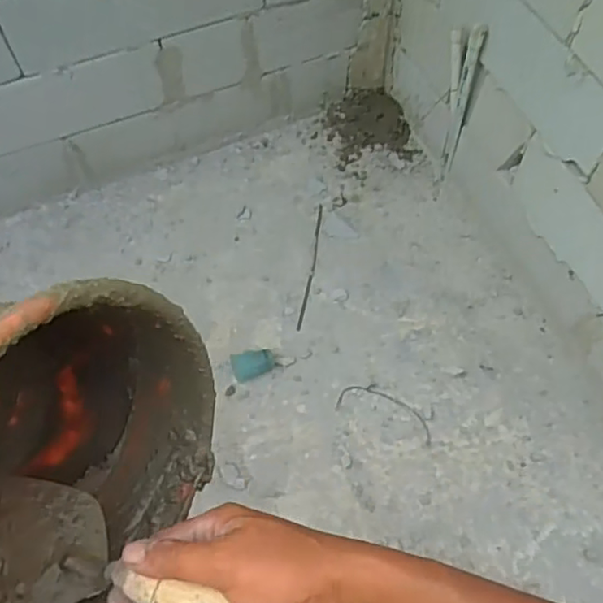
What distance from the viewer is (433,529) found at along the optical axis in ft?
4.474

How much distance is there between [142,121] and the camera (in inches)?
63.74

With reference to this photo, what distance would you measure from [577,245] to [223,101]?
953mm

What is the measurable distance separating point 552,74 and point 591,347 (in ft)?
1.999

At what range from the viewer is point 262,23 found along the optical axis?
1.522 metres

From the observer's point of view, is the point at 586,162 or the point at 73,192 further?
the point at 73,192

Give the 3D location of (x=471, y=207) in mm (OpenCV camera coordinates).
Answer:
(442, -243, 1633)

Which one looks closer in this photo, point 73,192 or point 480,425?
point 480,425

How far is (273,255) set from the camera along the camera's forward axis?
165.5cm

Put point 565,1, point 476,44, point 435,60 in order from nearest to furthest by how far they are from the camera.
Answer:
point 565,1 < point 476,44 < point 435,60

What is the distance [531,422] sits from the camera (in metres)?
1.461

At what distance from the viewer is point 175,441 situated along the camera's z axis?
20.36 inches

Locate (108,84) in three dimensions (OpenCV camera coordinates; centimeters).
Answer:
(-45.6, -51.4, 148.8)

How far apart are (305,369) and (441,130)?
712 mm

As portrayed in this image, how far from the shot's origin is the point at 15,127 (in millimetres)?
1516

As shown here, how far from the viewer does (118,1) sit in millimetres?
1338

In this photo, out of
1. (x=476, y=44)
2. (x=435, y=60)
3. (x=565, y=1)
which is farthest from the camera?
(x=435, y=60)

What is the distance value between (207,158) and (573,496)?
4.179ft

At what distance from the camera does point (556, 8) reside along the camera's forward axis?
3.674 ft

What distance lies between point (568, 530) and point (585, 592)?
0.401ft

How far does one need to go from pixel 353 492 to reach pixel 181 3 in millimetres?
1147

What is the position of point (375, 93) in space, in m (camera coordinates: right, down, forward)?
(0.214, -0.607, 1.834)
